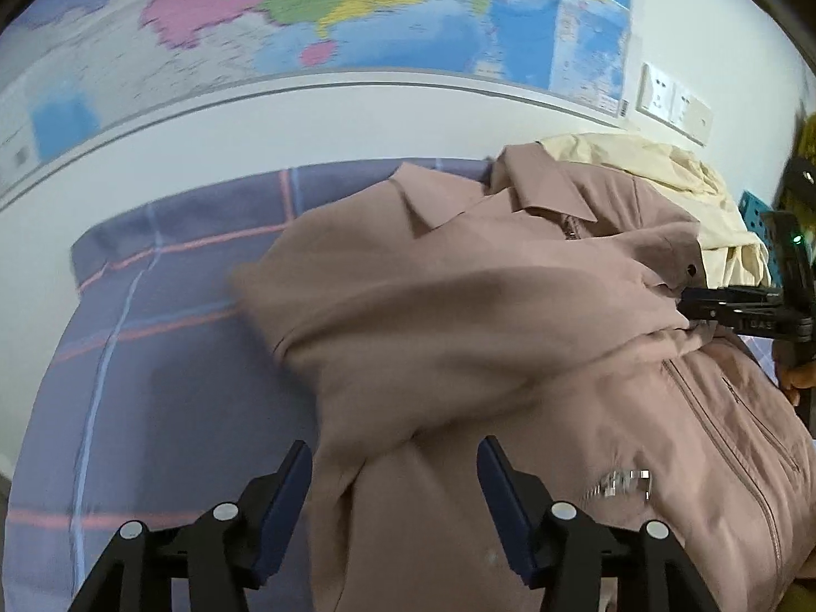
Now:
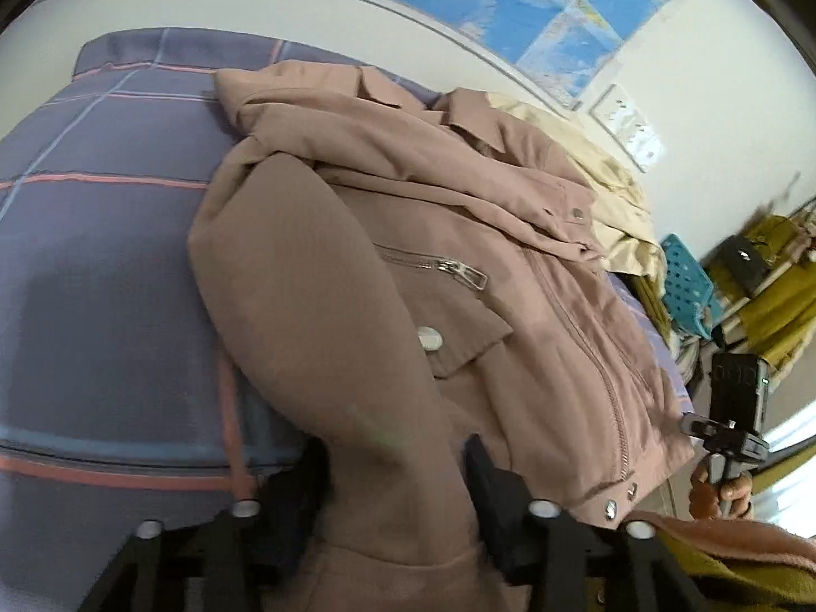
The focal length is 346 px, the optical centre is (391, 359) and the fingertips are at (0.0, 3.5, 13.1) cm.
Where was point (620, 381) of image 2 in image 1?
[778, 498]
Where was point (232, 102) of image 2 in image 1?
[269, 342]
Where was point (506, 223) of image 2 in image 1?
[647, 356]
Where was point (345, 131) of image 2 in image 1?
[445, 371]
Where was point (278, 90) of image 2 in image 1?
[323, 315]
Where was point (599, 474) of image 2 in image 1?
out of view
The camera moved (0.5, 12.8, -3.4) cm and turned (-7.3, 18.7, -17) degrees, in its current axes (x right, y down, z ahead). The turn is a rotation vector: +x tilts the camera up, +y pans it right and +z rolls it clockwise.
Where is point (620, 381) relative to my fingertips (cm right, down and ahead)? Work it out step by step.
Same point in image 1: (778, 498)
Lens distortion: too large to triangulate
Depth by eye ≈ 23.0 cm
Right of the camera ≈ 18.0 cm
Down from the camera ≈ 1.7 cm
From the fingertips = (right, down, depth) − fingertips = (18.0, 1.7, 23.0) − (0.0, 3.5, 13.1) = (18.0, -1.8, 9.9) cm
Is that point where the fingertips would close? no
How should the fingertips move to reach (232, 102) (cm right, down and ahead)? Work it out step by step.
Same point in image 1: (269, 342)
Lens distortion: too large to triangulate
Depth by eye ≈ 17.6 cm
Right of the camera ≈ -11.4 cm
Down from the camera ≈ -18.3 cm
From the fingertips = (right, down, depth) − fingertips = (-11.4, -18.3, 17.6) − (0.0, 3.5, 13.1) = (-11.4, -21.8, 4.5) cm
Is that point where the fingertips would close? no
